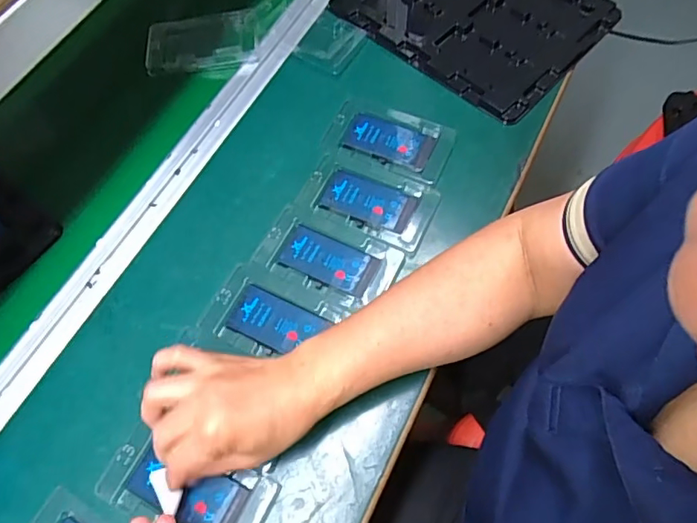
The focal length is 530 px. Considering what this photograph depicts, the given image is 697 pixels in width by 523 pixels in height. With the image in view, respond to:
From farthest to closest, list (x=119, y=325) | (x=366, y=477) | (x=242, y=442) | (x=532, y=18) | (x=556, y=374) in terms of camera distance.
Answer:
1. (x=532, y=18)
2. (x=119, y=325)
3. (x=366, y=477)
4. (x=242, y=442)
5. (x=556, y=374)

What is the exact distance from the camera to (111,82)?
2.165 feet

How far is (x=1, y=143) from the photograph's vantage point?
0.566 m

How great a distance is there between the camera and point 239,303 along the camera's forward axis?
1.557ft

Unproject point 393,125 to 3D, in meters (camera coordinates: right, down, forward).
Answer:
(0.048, -0.142, 0.545)

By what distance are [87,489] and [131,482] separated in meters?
0.033

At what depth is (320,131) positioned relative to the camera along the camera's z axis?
0.556m

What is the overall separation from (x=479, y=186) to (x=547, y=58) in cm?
18.6

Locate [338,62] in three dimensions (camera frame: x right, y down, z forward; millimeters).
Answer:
(-11, -225, 593)

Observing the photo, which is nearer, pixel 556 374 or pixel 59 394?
pixel 556 374

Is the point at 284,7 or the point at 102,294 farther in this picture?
the point at 284,7

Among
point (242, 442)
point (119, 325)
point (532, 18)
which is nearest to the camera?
point (242, 442)

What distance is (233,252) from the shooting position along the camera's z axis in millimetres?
493

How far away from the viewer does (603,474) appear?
235 millimetres

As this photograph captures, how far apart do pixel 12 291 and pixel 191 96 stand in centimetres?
28.5

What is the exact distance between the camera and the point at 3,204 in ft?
1.717

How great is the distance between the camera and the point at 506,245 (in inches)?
16.42

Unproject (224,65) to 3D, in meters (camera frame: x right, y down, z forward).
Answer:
(-0.143, -0.227, 0.608)

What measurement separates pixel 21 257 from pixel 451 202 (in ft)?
1.359

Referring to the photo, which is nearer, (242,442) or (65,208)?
(242,442)

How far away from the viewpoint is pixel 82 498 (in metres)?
0.414

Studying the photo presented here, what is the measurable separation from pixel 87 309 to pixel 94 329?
0.098 feet

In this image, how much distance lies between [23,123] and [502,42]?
1.766 feet
